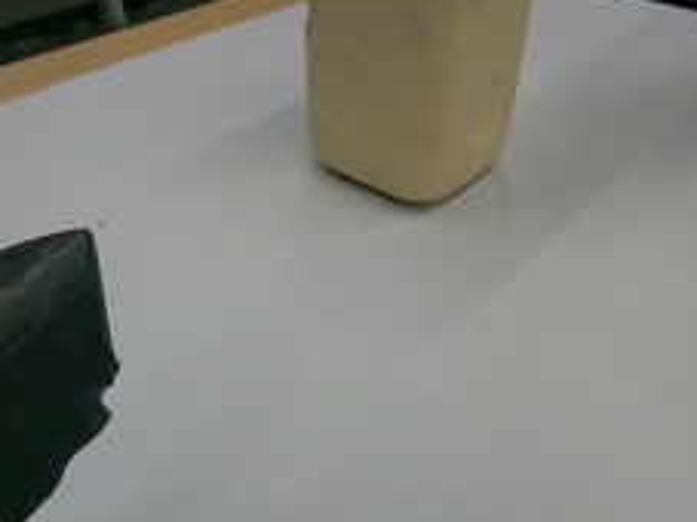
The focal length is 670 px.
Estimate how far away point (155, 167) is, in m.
0.339
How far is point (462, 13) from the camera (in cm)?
25.6
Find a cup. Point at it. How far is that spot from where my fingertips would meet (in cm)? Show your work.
Where the fingertips would meet: pixel (440, 294), depth ≈ 11.2 cm
Cup: pixel (422, 56), depth ≈ 26.6 cm
Forward = object depth - fingertip depth = 26.6 - 11.2 = 15.4 cm
Right of the fingertips ≈ 0.6 cm
Down from the fingertips ≈ -9.2 cm
Distance = √(forward² + right² + down²) = √(15.4² + 0.6² + (-9.2)²) = 17.9 cm
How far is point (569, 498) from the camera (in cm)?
20.3
